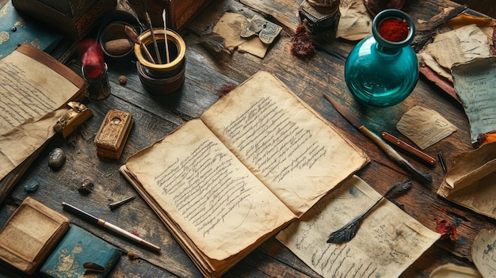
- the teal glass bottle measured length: 14 cm
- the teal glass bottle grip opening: 10 cm
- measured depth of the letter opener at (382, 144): 120 cm
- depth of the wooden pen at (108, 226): 112 cm
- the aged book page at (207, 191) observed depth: 114 cm
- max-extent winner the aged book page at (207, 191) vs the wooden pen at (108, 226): The aged book page
